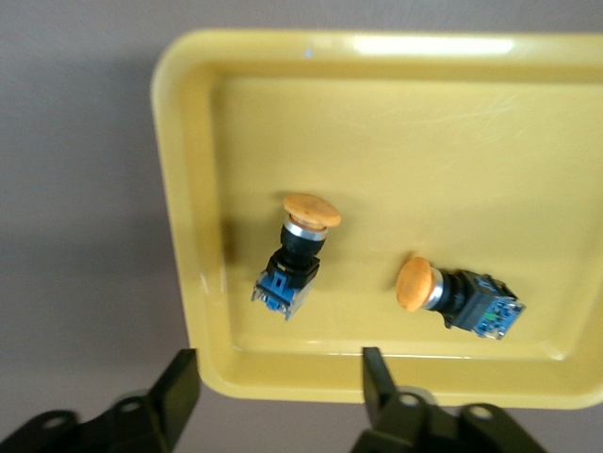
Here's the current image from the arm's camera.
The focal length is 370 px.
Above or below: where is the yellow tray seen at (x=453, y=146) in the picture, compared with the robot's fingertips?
The yellow tray seen at (x=453, y=146) appears above the robot's fingertips in the picture.
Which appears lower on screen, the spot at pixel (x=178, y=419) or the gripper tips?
The spot at pixel (x=178, y=419) is lower in the frame.
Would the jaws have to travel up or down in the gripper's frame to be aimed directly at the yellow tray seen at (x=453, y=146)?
Go up.
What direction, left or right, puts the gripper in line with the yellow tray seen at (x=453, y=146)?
Looks like right.
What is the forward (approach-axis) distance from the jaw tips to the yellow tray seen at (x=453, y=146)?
Looks like 7.8 cm.
